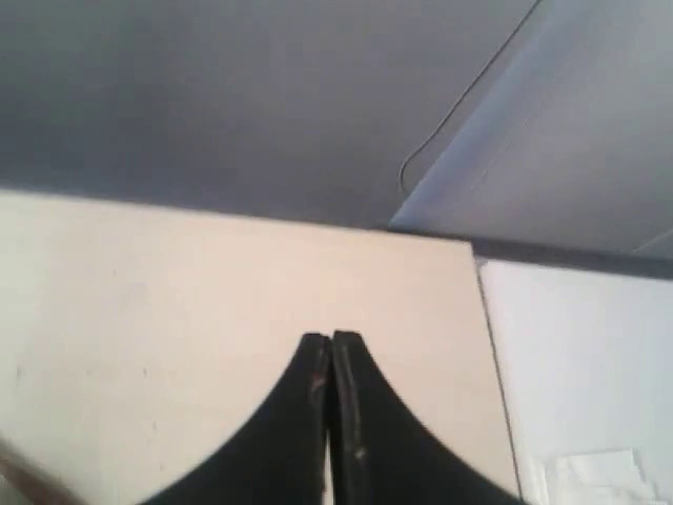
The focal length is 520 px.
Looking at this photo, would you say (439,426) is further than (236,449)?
Yes

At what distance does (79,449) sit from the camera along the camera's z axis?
410 mm

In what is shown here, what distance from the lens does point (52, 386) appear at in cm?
42.6

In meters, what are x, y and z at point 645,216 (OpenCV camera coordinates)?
(0.607, -0.028, 1.024)

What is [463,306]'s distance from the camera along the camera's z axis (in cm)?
56.0

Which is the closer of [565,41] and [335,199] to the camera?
[565,41]

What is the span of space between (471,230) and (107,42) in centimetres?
75.1

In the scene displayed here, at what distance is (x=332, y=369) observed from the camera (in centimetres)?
9.6

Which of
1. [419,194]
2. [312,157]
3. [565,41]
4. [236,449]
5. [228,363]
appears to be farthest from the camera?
[419,194]

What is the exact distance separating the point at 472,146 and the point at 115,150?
58.0cm

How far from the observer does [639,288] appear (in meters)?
0.62

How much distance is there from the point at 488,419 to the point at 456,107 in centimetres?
47.4

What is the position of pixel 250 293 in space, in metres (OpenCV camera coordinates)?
(-0.082, 0.061, 0.508)

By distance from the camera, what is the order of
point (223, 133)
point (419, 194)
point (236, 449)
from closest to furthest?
1. point (236, 449)
2. point (223, 133)
3. point (419, 194)

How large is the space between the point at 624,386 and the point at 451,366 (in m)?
0.19

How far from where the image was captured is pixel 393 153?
35.21 inches

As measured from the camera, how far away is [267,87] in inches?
28.89

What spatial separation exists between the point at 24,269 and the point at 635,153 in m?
0.87

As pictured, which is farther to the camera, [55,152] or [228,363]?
[55,152]

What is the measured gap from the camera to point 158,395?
443mm

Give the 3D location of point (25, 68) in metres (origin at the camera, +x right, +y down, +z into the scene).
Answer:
(-0.397, -0.208, 0.672)

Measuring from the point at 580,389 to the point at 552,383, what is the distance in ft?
0.10

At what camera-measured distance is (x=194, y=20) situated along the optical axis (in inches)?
24.67
